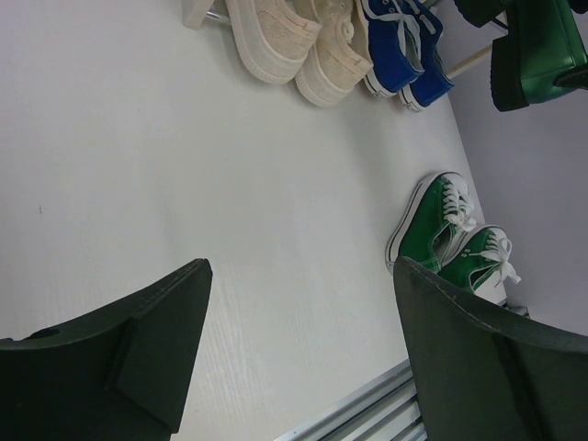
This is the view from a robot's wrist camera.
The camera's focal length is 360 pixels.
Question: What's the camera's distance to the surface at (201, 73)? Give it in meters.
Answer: 0.430 m, roughly.

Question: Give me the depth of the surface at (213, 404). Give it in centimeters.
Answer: Its depth is about 35.2 cm.

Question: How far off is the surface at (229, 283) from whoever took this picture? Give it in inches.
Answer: The depth is 15.3 in.

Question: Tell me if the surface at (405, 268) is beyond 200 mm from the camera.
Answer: No

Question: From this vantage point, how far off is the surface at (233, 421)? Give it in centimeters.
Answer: 35.9 cm from the camera.

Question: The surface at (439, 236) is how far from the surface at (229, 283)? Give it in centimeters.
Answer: Estimated: 33.1 cm.

